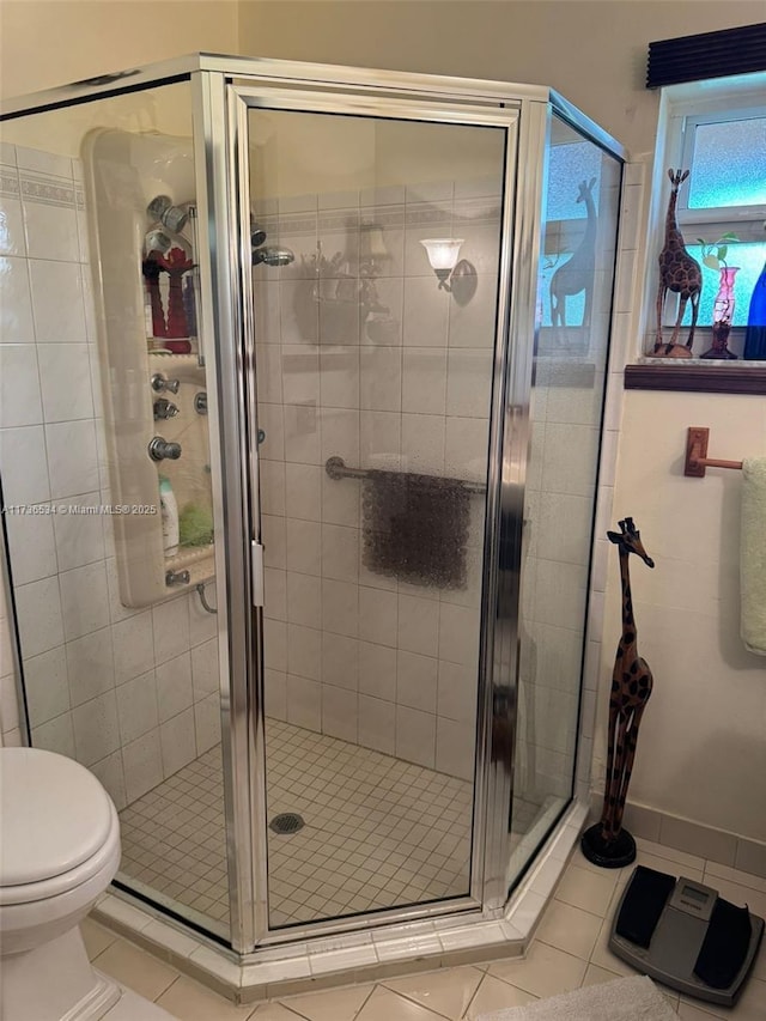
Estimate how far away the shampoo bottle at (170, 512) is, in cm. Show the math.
Opposite edges: (166, 478), (173, 555)
Physical size ≈ 18.5 cm
Size in the image = √((173 - 166)² + (555 - 478)²) = 77 px
Focal length ≈ 730 px
Depth = focal length · physical size / size in the image = 730 · 18.5 / 77 = 175.4 cm
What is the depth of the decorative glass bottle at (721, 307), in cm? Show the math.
Opposite edges: (722, 266), (720, 360)
Physical size ≈ 24.2 cm
Size in the image = √((722 - 720)² + (360 - 266)²) = 94 px
Depth = focal length · physical size / size in the image = 730 · 24.2 / 94 = 187.9 cm
